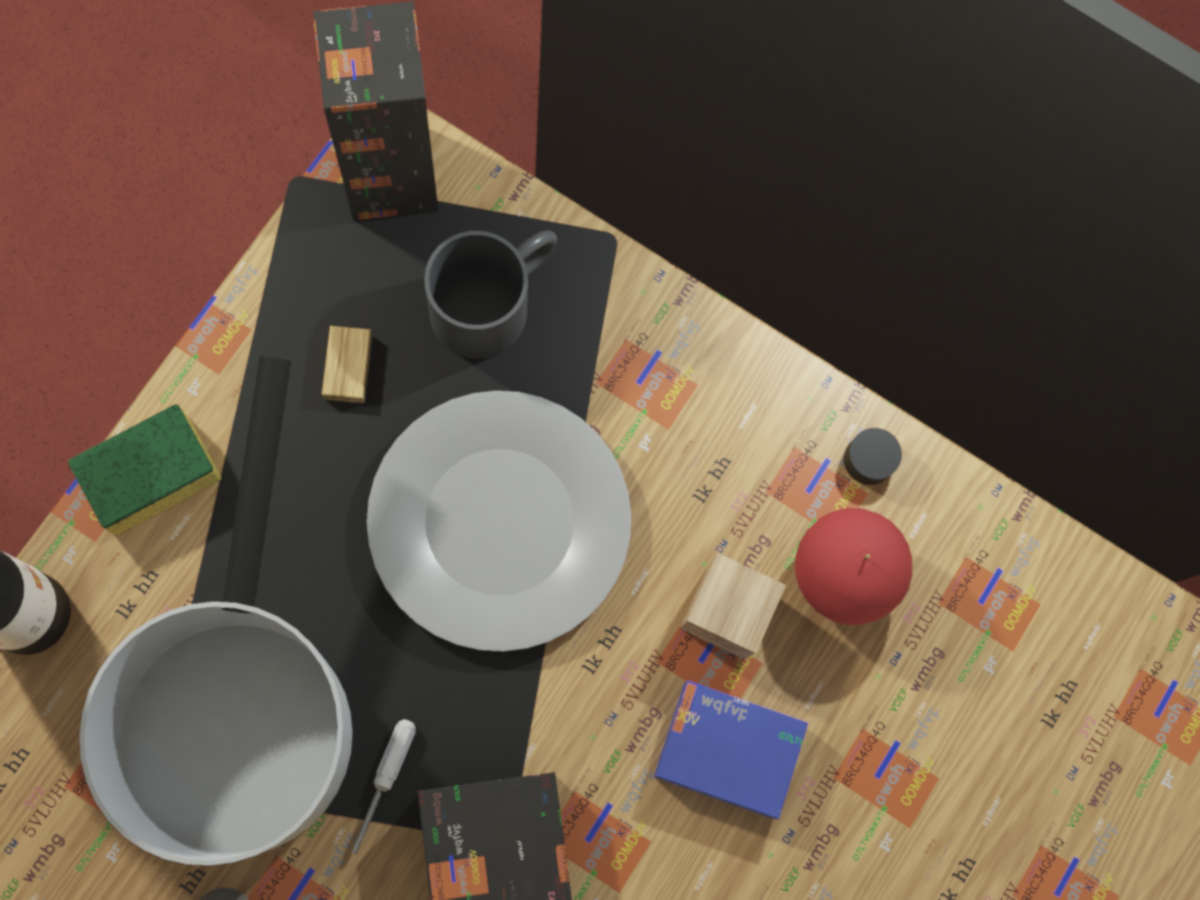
Q1. I need to know which is nearer the camera, the screwdriver located at x=388, y=770 or the point at x=152, y=149.
A. the point at x=152, y=149
B. the screwdriver located at x=388, y=770
A1. B

Q2. Work out how far the point at x=152, y=149 is from the point at x=403, y=240.
A. 109.6 centimeters
B. 224.9 centimeters
C. 157.0 centimeters
A2. A

Q3. Work out how far the pot located at x=220, y=702 is from the camera's viewpoint.
A. 58.7 centimeters
B. 29.8 centimeters
C. 15.1 centimeters
D. 115.8 centimeters
A3. D

Q4. Please tell me the depth of the point at x=98, y=746 as seen from the camera.
A. 109.0 centimeters
B. 209.2 centimeters
C. 56.7 centimeters
A4. A

Q5. From the pot located at x=220, y=702, how far is the box located at x=377, y=108?
A. 84.4 centimeters
B. 43.3 centimeters
A5. B

